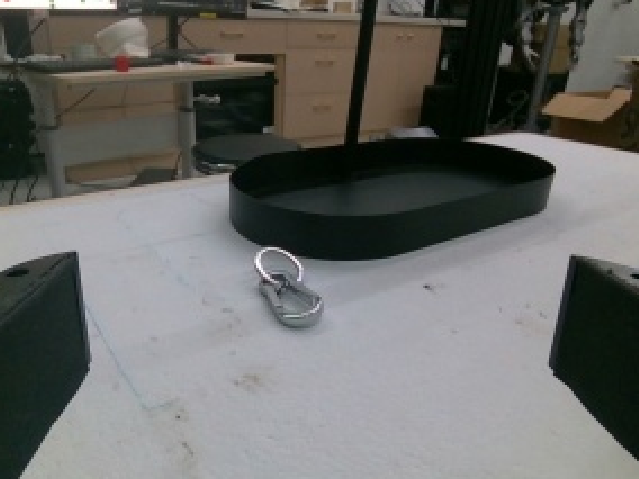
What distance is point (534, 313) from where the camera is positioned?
0.26 m

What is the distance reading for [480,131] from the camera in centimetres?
166.5

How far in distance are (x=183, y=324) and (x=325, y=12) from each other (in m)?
2.96

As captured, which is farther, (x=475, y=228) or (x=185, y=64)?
(x=185, y=64)

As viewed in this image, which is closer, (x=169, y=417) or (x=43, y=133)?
(x=169, y=417)

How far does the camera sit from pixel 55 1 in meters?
1.43

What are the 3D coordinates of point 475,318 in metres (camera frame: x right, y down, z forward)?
(0.078, 0.040, 0.256)

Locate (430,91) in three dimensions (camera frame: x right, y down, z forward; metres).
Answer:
(0.694, -0.938, 3.183)

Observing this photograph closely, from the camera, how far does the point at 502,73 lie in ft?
11.67

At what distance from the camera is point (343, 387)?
0.649 ft

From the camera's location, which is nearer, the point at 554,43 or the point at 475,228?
the point at 475,228

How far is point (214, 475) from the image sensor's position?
6.05 inches

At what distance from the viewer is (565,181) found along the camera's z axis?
504 millimetres

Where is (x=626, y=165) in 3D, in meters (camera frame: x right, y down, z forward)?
(0.342, -0.083, 0.582)

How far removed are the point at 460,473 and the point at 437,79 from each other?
3.65 metres

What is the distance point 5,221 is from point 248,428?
10.48 inches

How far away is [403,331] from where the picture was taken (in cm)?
23.9

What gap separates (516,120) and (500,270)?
11.834 ft

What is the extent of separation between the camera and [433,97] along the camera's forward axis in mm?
3172

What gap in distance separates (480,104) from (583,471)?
1.60 m

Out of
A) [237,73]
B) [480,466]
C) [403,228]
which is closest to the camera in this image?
[480,466]

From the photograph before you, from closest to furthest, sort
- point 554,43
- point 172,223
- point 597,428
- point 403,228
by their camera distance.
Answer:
point 597,428
point 403,228
point 172,223
point 554,43

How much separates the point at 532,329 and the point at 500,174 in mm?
278
